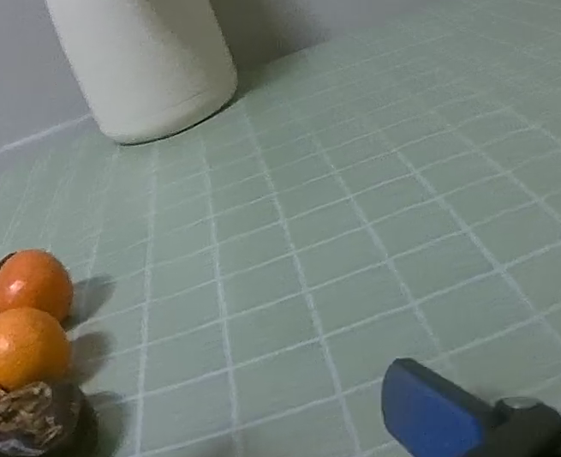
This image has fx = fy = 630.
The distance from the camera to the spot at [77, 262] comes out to 14.5 inches.
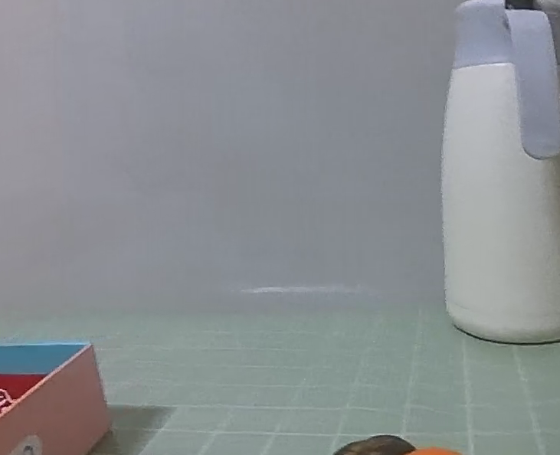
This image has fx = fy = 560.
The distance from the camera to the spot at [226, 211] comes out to 23.8 inches.
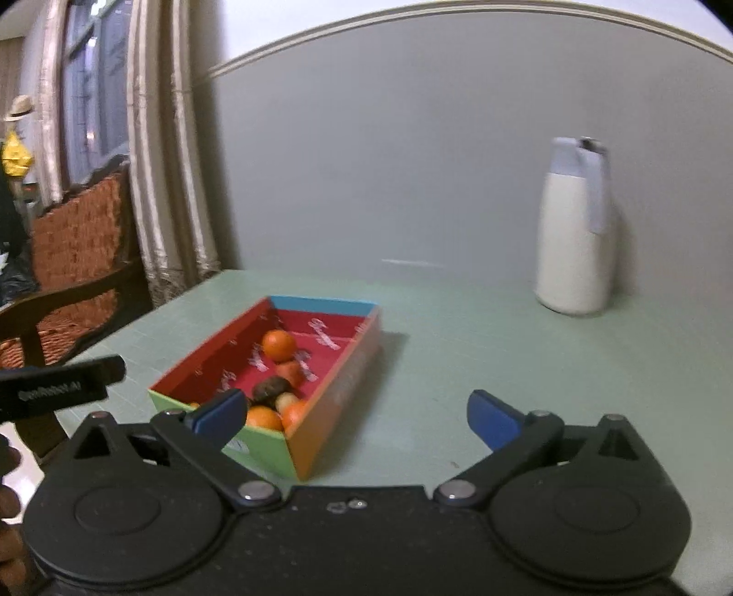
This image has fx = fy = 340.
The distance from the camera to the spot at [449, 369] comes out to 15.2 inches.
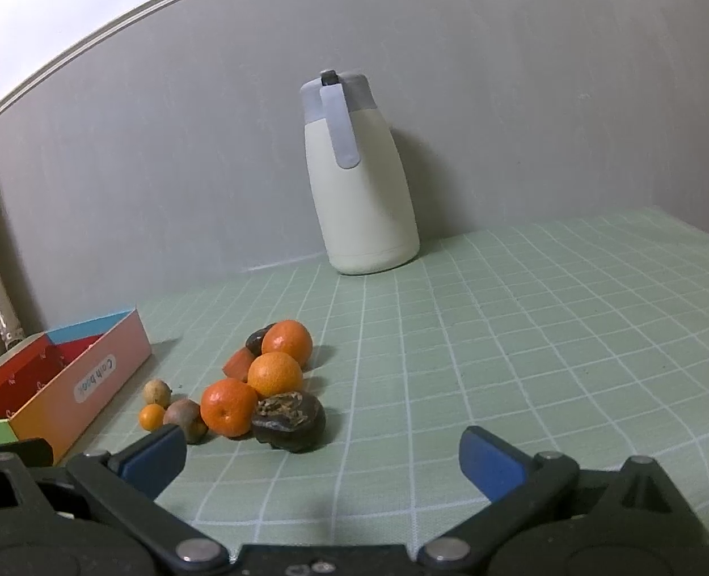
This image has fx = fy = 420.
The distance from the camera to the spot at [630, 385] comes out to 8.6 inches.
